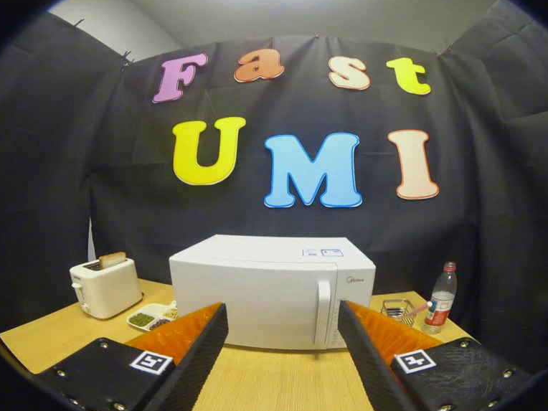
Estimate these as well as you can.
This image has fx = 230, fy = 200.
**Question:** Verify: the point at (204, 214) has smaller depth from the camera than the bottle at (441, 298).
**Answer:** nope

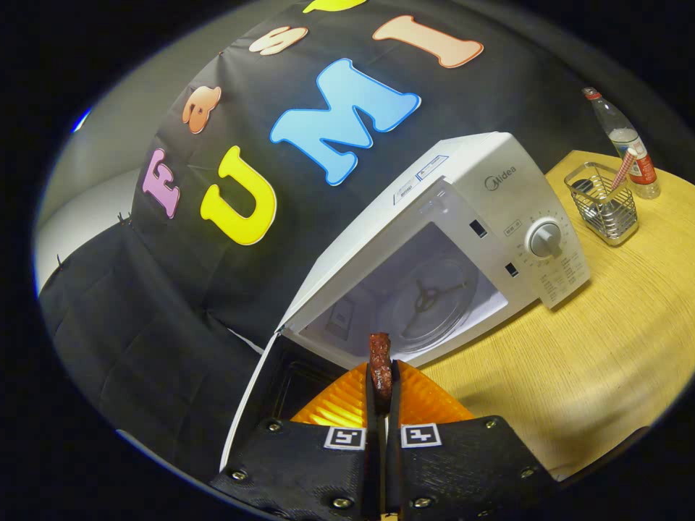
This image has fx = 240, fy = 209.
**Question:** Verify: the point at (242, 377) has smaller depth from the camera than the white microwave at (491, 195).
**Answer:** nope

